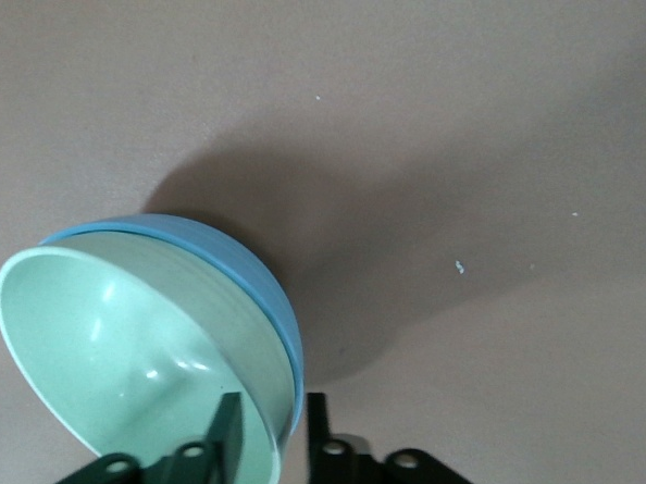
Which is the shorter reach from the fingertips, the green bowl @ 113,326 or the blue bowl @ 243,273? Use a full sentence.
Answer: Between the green bowl @ 113,326 and the blue bowl @ 243,273, my fingertips are closest to the blue bowl.
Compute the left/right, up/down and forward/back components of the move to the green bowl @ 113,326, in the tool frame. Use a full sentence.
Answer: The hand-frame displacement from the fingertips to the green bowl @ 113,326 is 8.4 cm to the left, 2.1 cm up and 5.2 cm forward.
